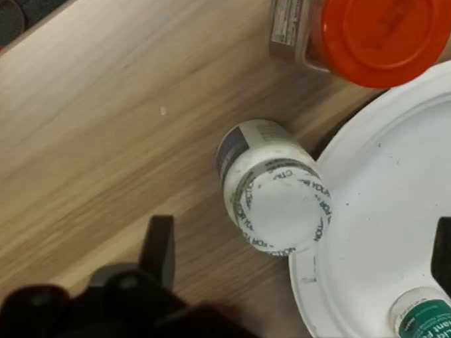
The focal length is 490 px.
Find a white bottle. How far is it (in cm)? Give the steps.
Position in the image: (275, 190)
Edge pixels: (226, 208), (315, 166)
Size in the image = sqrt((315 - 226)**2 + (208 - 166)**2) = 98 px
Physical size ~ 4.1 cm
Depth = focal length * physical size / size in the image = 490 * 4.1 / 98 = 20.5 cm
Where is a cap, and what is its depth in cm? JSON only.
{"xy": [384, 18], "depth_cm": 15.5}
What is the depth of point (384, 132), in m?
0.266
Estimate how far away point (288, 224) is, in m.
0.200
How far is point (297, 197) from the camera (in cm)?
19.6
